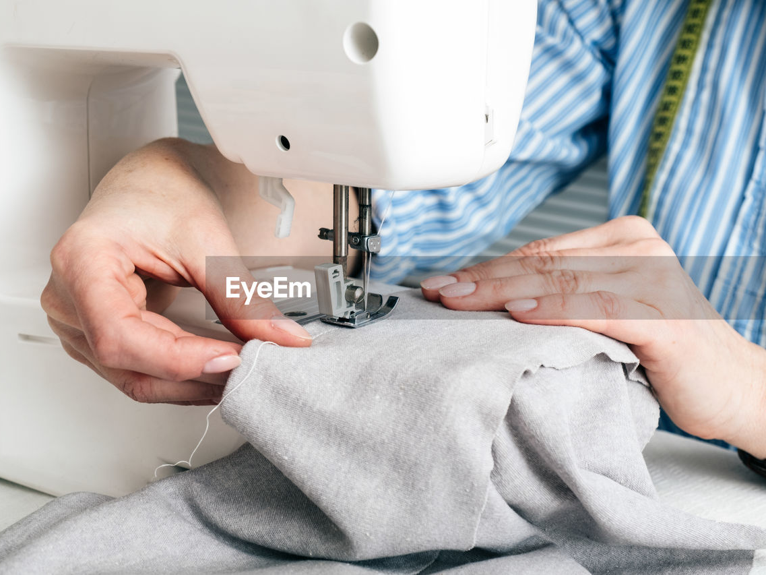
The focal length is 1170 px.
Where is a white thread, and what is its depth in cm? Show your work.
Position in the image: (212, 412)
Edges: (155, 479), (271, 341)
Apparent size = sqrt((271 - 155)**2 + (479 - 341)**2) = 180 px
Physical size ~ 6.0 cm
Distance = focal length * physical size / apparent size = 1170 * 6.0 / 180 = 39.0 cm
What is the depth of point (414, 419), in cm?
37.0
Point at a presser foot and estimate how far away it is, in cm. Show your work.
Position in the image: (347, 298)
Edges: (314, 278), (383, 317)
Apparent size = sqrt((383 - 314)**2 + (317 - 278)**2) = 79 px
Physical size ~ 3.0 cm
Distance = focal length * physical size / apparent size = 1170 * 3.0 / 79 = 44.4 cm
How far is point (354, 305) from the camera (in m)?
0.45
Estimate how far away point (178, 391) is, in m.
0.42
